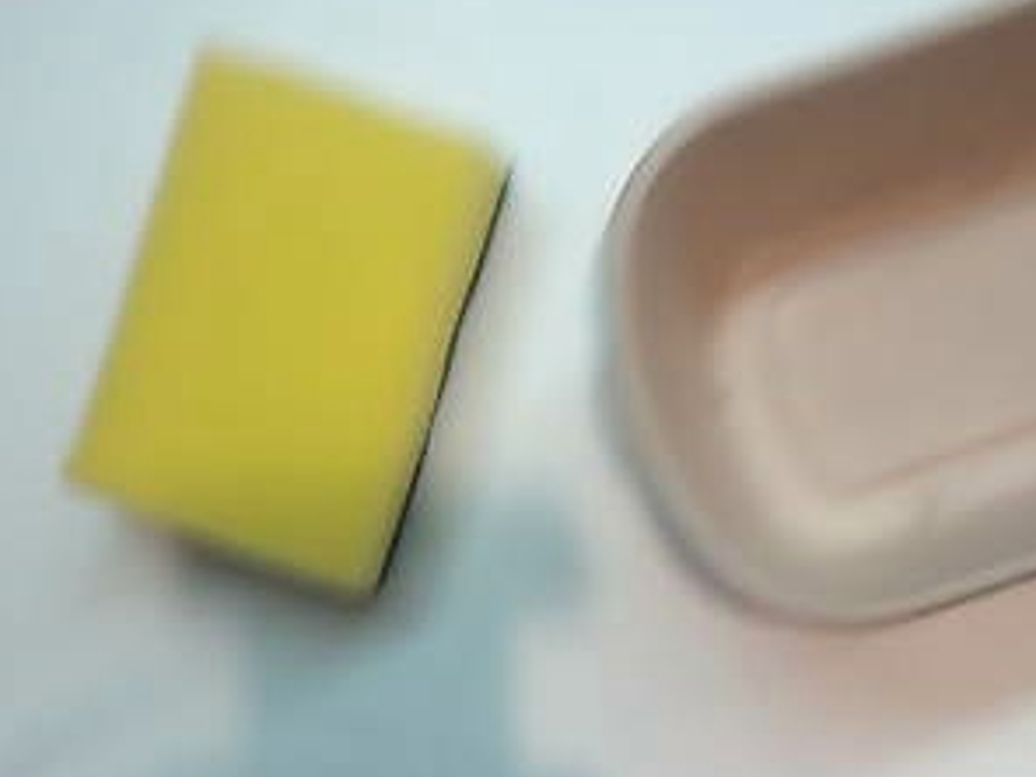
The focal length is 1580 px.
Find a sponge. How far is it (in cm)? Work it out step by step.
Position in the image: (257, 421)
Edges: (217, 546), (358, 102)
Size in the image = √((358 - 217)² + (546 - 102)²) = 466 px
True size ≈ 10.1 cm
Depth = focal length · true size / size in the image = 1580 · 10.1 / 466 = 34.2 cm
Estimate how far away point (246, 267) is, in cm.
34.3
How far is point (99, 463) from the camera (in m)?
0.343
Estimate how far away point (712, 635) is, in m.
0.365
